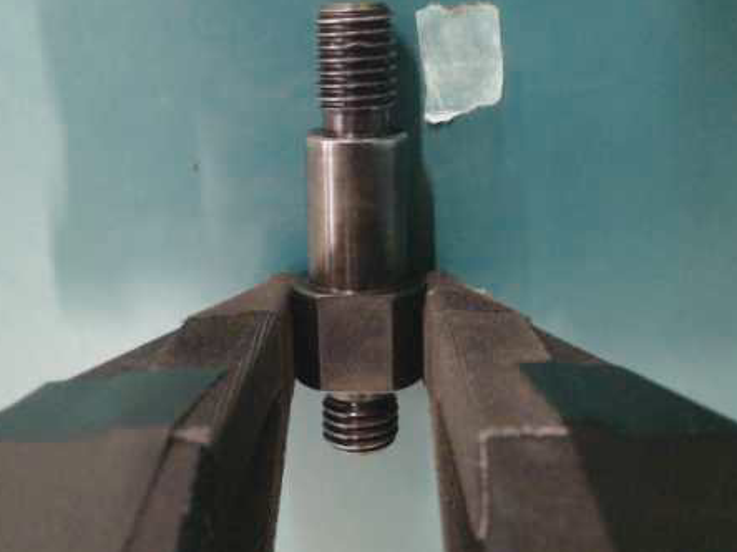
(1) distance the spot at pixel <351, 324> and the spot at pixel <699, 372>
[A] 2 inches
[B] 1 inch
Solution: A
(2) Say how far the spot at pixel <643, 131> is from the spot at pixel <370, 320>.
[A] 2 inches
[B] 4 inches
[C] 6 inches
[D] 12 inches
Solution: A
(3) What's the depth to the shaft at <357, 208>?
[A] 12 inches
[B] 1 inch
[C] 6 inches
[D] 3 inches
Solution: C
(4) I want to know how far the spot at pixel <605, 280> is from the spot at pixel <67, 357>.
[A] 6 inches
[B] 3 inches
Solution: B
